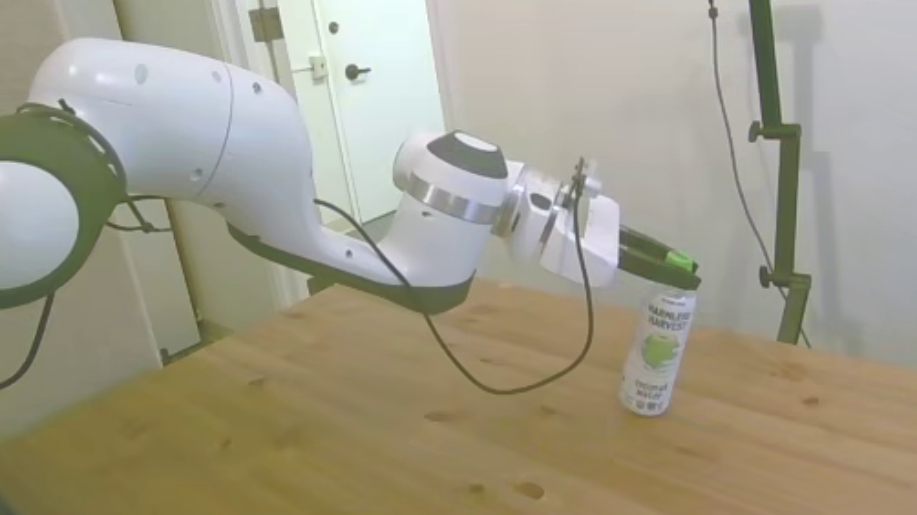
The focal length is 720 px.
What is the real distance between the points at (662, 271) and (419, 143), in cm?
29.5
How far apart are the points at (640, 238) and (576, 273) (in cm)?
13.4
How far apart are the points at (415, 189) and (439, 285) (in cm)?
9.6
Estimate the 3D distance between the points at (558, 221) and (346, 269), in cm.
21.6
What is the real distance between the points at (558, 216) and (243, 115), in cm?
33.5
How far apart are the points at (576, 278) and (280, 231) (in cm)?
29.1
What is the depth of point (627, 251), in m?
0.765
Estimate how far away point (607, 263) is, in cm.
70.5
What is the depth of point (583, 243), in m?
0.708
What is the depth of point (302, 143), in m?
0.569
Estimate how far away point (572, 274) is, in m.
0.714
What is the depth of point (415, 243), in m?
0.690
